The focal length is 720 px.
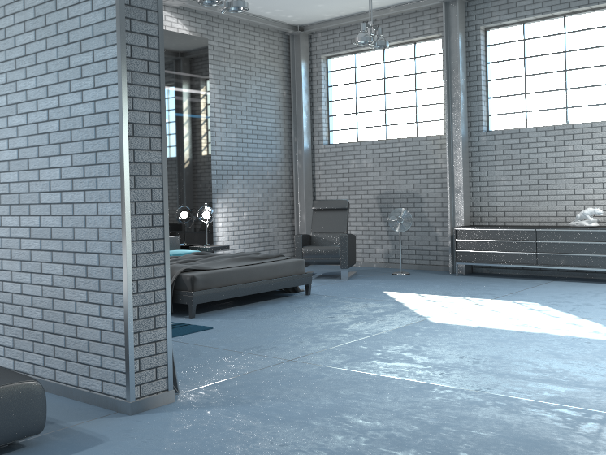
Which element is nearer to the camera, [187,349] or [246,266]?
[187,349]

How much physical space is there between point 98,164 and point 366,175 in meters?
7.87

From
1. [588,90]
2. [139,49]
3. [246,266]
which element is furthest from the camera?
[588,90]

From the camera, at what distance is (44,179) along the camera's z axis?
4.34 m

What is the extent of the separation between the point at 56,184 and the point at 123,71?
89 centimetres

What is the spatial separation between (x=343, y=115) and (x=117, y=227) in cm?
846

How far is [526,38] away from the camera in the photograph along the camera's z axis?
10.0 metres

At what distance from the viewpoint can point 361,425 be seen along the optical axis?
3.70 m

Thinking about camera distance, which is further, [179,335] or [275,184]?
[275,184]

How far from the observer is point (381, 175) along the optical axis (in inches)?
448

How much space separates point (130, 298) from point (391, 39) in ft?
27.2

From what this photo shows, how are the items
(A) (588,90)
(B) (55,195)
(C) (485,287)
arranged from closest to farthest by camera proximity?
(B) (55,195)
(C) (485,287)
(A) (588,90)

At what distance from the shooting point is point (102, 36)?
392 cm

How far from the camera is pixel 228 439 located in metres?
3.51

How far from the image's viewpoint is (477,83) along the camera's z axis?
10321mm

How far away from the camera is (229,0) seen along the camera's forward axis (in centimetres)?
737

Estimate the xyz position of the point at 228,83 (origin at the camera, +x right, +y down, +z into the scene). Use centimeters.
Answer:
(-114, -221, 1094)

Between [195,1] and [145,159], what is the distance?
676cm

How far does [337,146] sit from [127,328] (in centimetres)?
833

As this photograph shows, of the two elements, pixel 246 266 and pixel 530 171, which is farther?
pixel 530 171

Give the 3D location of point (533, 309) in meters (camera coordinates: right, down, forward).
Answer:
(2.23, 0.80, 7.14)

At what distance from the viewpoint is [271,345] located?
5.67 m

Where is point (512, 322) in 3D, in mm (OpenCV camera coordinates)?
(1839, 835, 6465)
